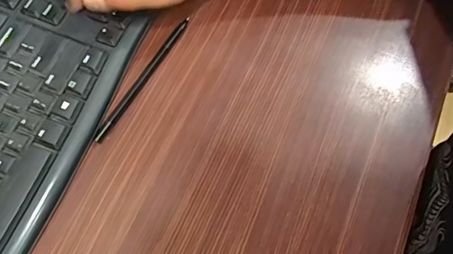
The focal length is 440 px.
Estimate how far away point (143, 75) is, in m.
0.397
